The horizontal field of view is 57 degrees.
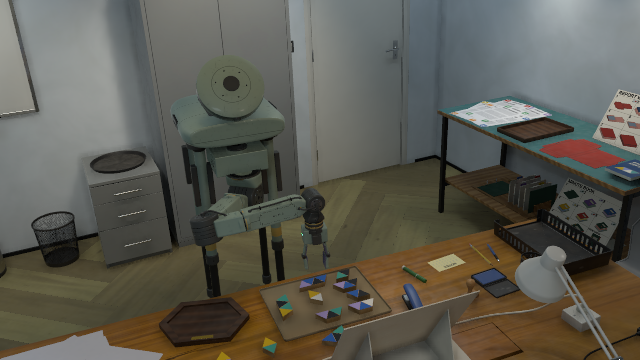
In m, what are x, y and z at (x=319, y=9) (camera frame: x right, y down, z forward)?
(-0.004, -1.243, 4.301)

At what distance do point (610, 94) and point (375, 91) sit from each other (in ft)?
5.976

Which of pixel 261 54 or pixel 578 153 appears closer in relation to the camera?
pixel 578 153

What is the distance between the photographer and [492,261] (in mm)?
2292

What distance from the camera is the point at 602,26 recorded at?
340.1 centimetres

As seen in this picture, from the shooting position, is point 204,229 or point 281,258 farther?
point 281,258

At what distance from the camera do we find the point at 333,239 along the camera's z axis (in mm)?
3993

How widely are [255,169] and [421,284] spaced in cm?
75.1

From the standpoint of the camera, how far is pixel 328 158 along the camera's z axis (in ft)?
15.722

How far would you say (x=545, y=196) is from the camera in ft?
12.019

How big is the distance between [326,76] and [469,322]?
289.1 centimetres

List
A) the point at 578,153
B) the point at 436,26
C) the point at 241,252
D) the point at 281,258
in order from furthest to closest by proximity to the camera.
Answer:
the point at 436,26 > the point at 241,252 > the point at 578,153 > the point at 281,258

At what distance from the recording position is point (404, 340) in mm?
1803

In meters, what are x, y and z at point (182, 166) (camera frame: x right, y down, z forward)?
(-0.879, -0.086, 3.772)

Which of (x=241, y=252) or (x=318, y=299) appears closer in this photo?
(x=318, y=299)

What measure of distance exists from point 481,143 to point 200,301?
3.122 metres

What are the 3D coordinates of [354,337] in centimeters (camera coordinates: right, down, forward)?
(9.5, 43.2, 161.8)

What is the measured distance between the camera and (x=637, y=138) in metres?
3.140

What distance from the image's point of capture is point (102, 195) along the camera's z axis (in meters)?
3.568

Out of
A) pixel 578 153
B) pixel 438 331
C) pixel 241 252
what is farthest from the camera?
pixel 241 252

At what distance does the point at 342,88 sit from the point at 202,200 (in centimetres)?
251.7

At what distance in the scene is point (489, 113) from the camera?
3.832 meters

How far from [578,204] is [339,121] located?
196.8 cm
